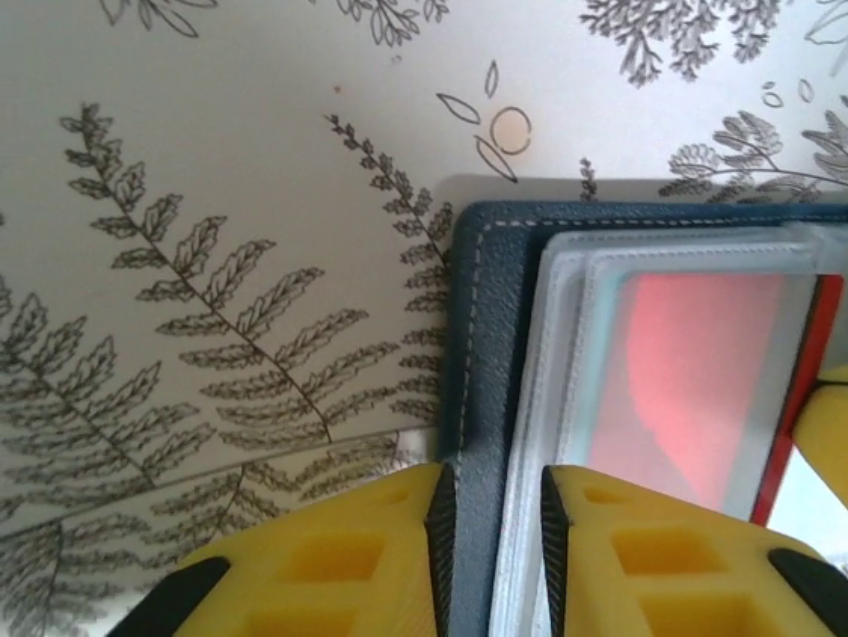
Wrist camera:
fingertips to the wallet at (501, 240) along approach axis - 1.5 cm
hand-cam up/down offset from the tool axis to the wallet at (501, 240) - up by 3.7 cm
